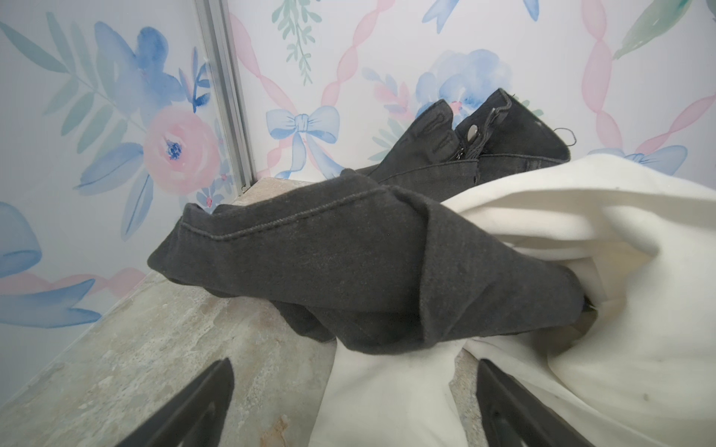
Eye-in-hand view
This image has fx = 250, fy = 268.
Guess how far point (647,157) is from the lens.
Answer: 41.0 centimetres
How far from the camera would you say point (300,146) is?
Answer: 49.0 centimetres
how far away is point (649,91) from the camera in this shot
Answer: 36.9 centimetres
